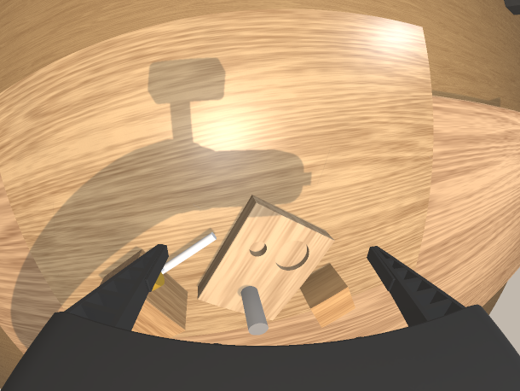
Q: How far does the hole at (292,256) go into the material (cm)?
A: 0.6
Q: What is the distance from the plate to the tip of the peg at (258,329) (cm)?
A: 4.6
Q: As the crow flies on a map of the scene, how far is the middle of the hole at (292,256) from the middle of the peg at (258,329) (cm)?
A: 5.3
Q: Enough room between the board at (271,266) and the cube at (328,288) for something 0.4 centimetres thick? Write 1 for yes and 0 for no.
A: 1
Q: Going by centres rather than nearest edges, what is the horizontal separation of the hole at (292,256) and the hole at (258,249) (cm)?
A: 3.3
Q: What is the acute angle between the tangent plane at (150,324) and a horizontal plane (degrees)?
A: 0
